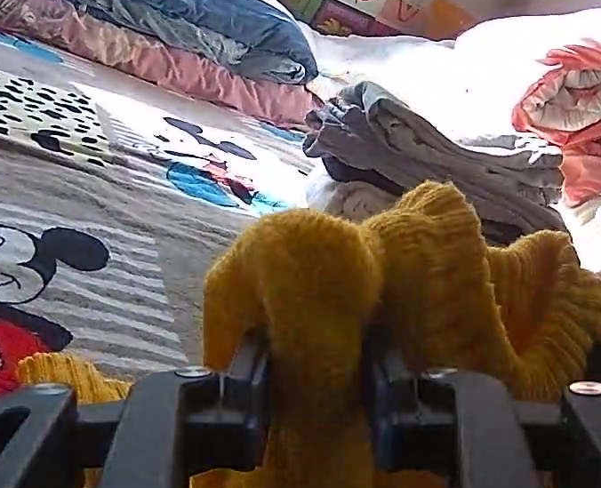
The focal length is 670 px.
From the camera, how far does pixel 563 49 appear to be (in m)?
1.050

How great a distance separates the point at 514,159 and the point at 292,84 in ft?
2.769

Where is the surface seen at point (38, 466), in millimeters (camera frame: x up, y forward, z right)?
(-29, 77, -33)

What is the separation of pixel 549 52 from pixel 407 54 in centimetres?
63.0

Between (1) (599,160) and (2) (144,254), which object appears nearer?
(2) (144,254)

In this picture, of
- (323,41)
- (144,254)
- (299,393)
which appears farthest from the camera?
(323,41)

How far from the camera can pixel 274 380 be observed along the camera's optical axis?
0.124 meters

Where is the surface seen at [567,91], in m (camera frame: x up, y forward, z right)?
(0.263, 1.077, 0.469)

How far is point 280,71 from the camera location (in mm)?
1380

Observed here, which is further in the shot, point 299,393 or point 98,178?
point 98,178

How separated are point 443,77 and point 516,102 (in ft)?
1.418

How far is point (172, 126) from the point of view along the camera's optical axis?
0.974m

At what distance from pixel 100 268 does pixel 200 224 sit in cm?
18.5

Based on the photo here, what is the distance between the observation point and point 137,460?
8.0 centimetres

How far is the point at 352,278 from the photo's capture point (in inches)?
5.07

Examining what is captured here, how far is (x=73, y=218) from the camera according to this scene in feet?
1.723

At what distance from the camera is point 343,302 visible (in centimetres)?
12.7
